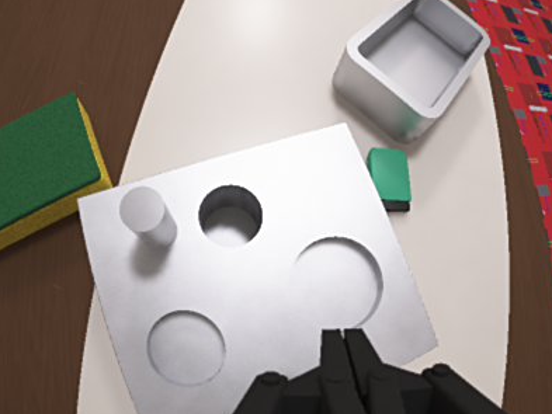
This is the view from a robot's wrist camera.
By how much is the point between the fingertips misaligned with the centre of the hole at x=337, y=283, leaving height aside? 3.3 centimetres
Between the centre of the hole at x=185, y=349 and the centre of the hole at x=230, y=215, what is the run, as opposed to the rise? 7.2 centimetres
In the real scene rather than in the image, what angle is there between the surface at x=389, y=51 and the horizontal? 0°
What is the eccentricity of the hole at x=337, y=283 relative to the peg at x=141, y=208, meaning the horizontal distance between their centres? 9.5 centimetres
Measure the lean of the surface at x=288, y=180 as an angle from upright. 90°
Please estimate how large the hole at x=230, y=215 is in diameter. 3.4 centimetres
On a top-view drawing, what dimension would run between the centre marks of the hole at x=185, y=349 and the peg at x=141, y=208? 6.1 centimetres
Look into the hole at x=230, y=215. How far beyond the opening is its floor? 4.4 centimetres
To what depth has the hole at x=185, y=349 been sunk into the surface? 0.9 centimetres
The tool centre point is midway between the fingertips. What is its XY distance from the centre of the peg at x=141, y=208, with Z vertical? 8.8 centimetres
